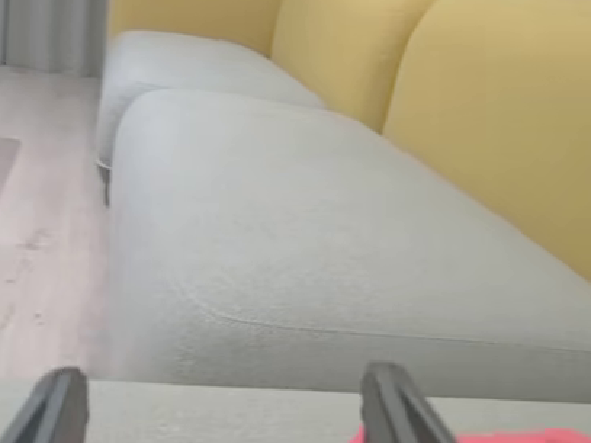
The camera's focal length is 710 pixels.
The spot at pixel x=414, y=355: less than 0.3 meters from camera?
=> no
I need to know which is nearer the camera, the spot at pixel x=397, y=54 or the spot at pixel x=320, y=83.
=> the spot at pixel x=397, y=54
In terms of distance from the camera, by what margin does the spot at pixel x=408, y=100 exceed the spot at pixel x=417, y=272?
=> 0.88 meters
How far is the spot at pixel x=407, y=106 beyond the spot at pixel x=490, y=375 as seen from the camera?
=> 0.93 meters
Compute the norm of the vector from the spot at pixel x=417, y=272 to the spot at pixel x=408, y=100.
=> 0.94 meters
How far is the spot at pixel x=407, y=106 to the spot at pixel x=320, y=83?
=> 0.57 meters
